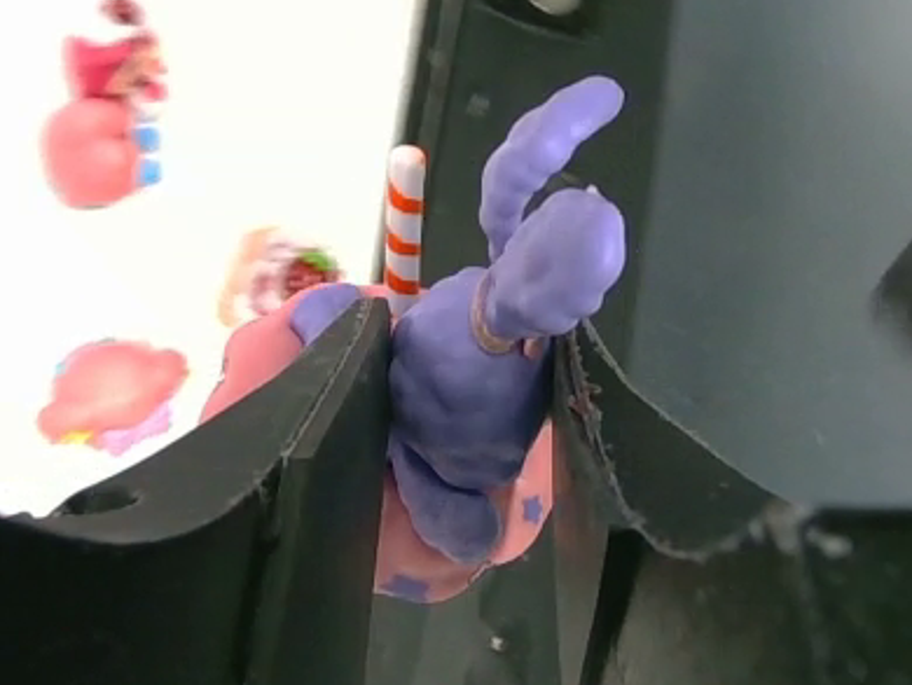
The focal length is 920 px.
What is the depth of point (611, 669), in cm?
6.0
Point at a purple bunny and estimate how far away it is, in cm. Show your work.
Pixel: (471, 384)
Edge pixels: (411, 515), (608, 81)
Span in pixels = √((608 - 411)² + (515 - 81)²) = 477 px
True span ≈ 6.9 cm
Distance from the camera = focal length · true span / span in pixels = 920 · 6.9 / 477 = 13.3 cm
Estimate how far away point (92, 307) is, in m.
0.390
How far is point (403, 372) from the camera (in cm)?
13.0
